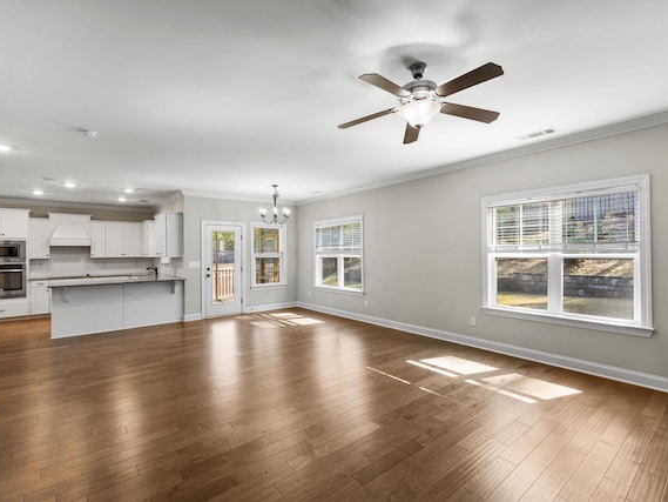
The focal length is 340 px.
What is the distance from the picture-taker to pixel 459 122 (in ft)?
11.1

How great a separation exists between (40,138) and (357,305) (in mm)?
5335

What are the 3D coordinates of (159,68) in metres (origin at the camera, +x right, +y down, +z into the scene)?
(-1.24, -1.30, 2.43)

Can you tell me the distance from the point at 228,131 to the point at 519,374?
4181 mm

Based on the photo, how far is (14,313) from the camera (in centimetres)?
727

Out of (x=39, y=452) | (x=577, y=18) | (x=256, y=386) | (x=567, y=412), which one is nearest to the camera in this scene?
(x=577, y=18)

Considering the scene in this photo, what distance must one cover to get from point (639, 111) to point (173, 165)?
5588 millimetres

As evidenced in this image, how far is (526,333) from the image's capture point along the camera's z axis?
422cm

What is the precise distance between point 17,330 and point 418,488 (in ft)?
24.9

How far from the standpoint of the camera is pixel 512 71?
243 centimetres

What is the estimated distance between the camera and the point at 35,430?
270cm

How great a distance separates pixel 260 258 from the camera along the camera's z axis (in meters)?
7.99

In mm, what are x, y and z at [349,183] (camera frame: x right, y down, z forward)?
(299, -1271, 6377)

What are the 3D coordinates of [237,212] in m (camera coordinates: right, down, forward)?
(-2.15, -0.87, 7.61)

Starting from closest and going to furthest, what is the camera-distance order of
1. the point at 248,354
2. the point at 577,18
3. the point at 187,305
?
the point at 577,18, the point at 248,354, the point at 187,305

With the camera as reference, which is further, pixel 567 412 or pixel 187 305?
pixel 187 305

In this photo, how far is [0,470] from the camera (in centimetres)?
220

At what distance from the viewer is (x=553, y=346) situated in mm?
3970

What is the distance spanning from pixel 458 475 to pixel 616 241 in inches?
120

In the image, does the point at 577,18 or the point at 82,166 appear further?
the point at 82,166

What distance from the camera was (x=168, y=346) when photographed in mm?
5067

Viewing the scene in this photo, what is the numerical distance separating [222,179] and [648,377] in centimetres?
633
